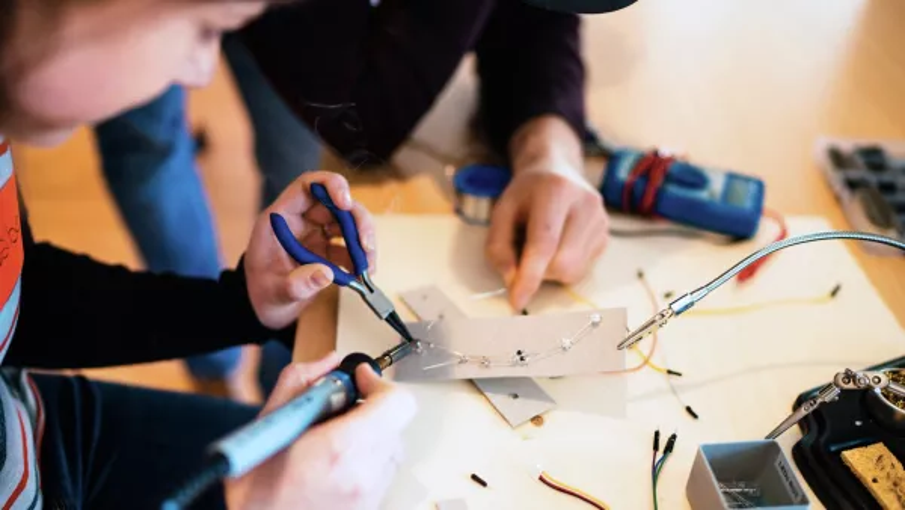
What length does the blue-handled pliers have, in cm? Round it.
14
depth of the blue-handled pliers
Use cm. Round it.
86
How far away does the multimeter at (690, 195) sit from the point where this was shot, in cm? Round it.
99
